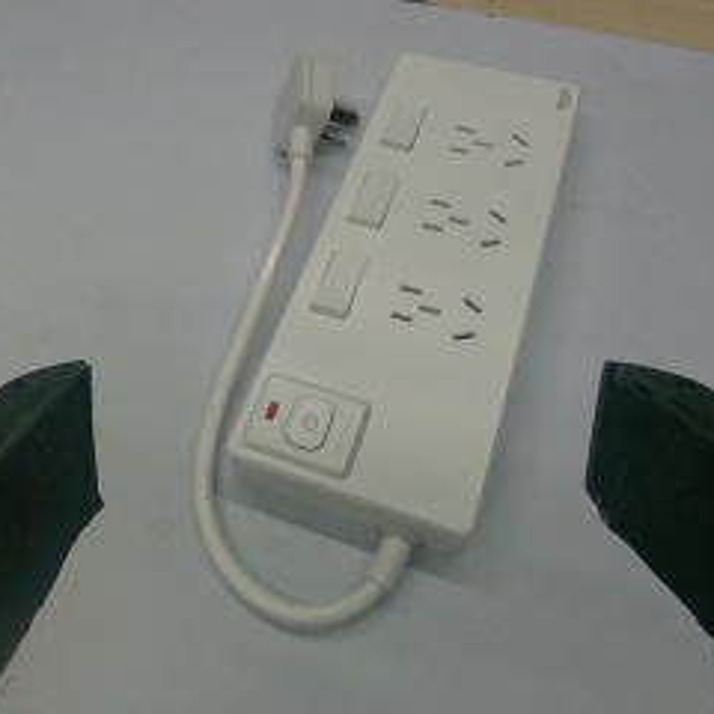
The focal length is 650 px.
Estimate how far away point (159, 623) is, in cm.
21.8
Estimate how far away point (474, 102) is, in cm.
28.8
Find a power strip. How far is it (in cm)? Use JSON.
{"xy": [364, 432], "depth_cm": 21.9}
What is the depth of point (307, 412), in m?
0.221
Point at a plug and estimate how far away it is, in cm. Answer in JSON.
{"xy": [310, 114], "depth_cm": 28.7}
